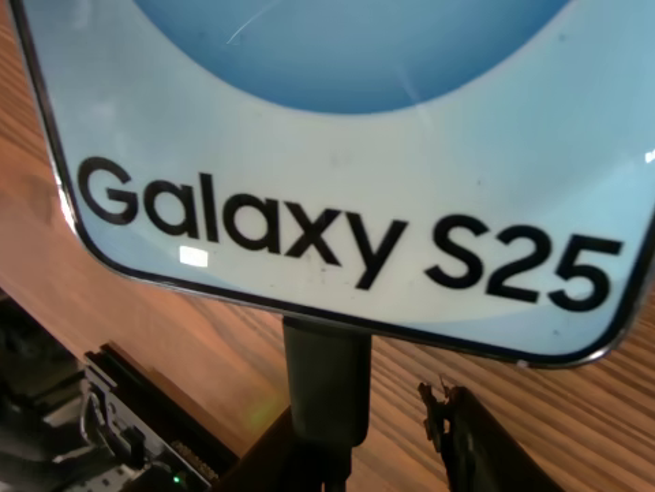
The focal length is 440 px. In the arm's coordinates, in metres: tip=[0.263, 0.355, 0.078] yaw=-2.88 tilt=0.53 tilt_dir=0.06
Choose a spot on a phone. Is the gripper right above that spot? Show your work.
Phone: at (400, 168)
Spot straight below the gripper: (506, 272)
Error right in the picture ≈ 0.017 m, after correcting for the viewing angle (in raw pixels, the point is left of the landing spot)
Error up in the picture ≈ 0.056 m
Picture right, in the arm's axes = (cos(yaw), sin(yaw)) = (cos(-2.88), sin(-2.88)) = (-0.966, -0.259)
Picture up, in the arm's axes = (-sin(yaw), cos(yaw)) = (0.259, -0.966)
Move = error right · picture right + error up · picture up = 0.017 · (-0.966, -0.259) + 0.056 · (0.259, -0.966) = (-0.002, -0.058) m
New position = tip + move = (0.263, 0.355) + (-0.002, -0.058) = (0.261, 0.297) m
Distance to move = √((-0.002)² + (-0.058)²) = 0.058 m
Lined up (within 0.02 m)? 0.058 ≥ 0.02, so no
